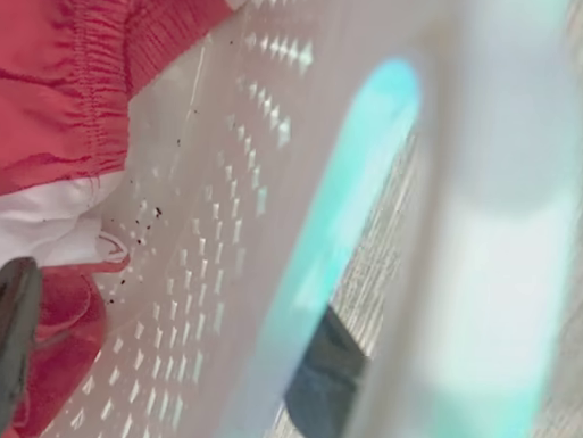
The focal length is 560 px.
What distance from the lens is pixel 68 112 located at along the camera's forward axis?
13.6 centimetres

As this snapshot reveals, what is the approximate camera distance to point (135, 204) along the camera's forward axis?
0.184 m

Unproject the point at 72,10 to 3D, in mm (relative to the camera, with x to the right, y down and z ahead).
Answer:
(-54, -52, 130)

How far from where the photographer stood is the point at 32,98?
0.429 ft

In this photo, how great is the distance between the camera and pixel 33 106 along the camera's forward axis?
131 mm

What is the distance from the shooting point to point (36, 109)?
0.433 ft

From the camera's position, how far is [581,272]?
0.225 m

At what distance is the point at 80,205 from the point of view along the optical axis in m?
0.146

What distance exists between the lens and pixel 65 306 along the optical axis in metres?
0.172

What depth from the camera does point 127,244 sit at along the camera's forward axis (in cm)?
18.4
